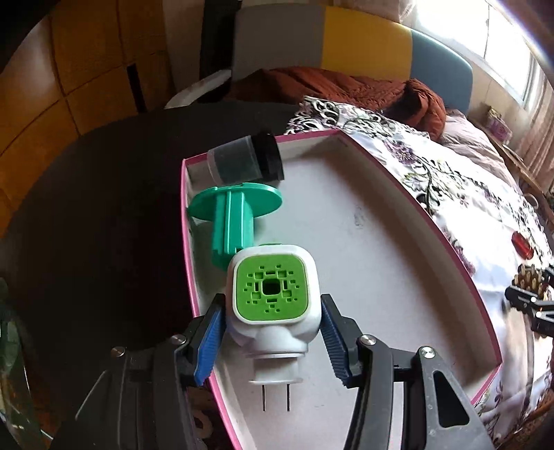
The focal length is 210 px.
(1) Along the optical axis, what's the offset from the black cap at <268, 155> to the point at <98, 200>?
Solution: 1.6 in
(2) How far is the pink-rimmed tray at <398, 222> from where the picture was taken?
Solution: 7.0 in
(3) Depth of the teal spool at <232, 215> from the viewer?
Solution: 5.6 in
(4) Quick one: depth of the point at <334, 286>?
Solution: 5.8 in
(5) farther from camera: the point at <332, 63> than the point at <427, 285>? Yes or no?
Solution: yes
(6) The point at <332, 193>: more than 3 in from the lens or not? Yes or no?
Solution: yes
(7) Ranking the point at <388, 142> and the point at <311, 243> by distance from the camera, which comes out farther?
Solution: the point at <388, 142>
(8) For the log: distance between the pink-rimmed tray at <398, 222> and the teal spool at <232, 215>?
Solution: 6.0 in
